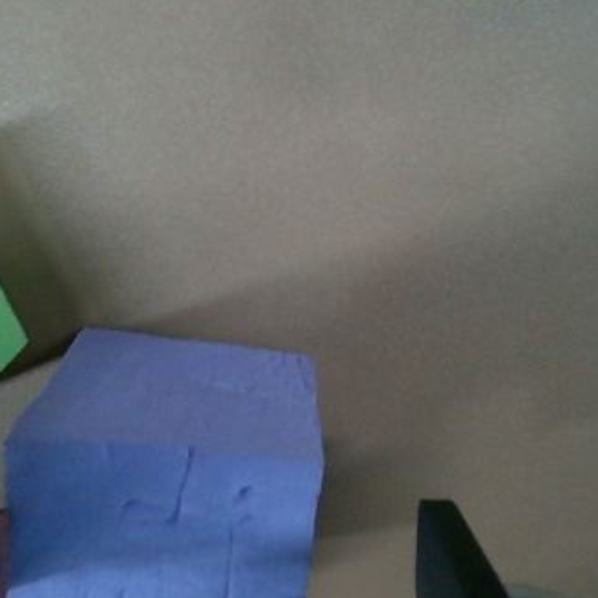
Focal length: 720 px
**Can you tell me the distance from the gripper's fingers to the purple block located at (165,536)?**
1.1 inches.

